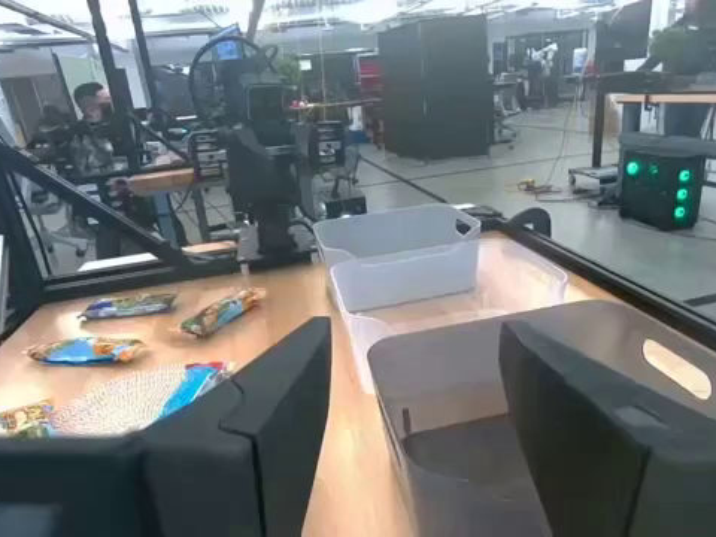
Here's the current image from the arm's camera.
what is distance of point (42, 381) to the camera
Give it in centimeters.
49.9 cm
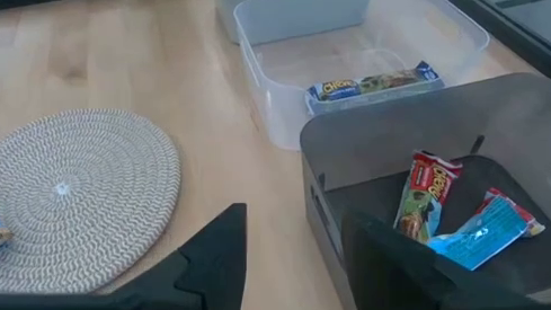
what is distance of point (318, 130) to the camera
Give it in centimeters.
25.1 cm
